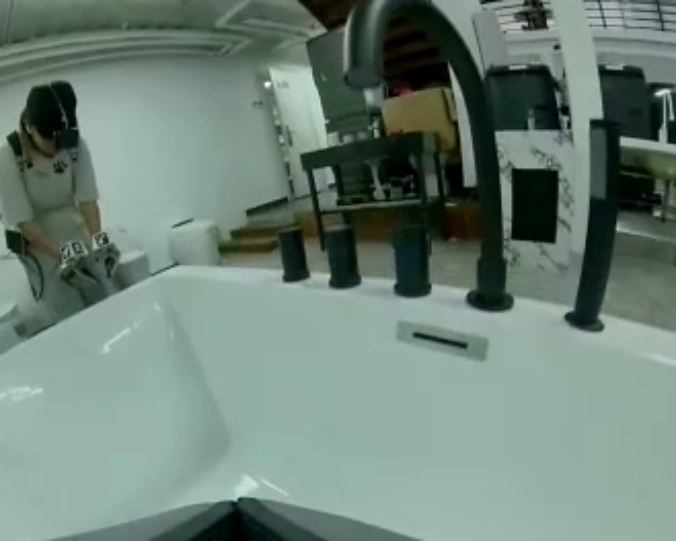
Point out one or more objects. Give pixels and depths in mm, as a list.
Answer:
- tap fittings [475, 110]: 319 mm

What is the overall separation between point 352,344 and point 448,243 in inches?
96.21

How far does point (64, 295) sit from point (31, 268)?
0.21 metres

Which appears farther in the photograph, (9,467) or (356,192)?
(356,192)

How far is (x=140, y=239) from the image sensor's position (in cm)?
301.8

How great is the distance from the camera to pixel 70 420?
0.46m

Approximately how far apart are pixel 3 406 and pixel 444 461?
2.805 feet

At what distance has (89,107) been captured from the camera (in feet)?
8.32

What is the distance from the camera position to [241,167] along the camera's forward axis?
4.23 metres

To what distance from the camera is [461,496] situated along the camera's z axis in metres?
0.35

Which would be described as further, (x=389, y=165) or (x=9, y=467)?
(x=389, y=165)

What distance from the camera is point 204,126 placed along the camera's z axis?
3721mm

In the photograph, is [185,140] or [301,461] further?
[185,140]

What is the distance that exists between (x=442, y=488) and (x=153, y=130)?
13.218ft

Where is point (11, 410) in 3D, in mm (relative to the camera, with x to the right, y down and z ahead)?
(-686, 264, 372)

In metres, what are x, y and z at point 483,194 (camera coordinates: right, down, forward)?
(0.152, -0.082, 0.341)

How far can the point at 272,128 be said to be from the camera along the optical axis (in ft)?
15.52

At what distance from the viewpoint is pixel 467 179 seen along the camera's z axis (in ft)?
9.34
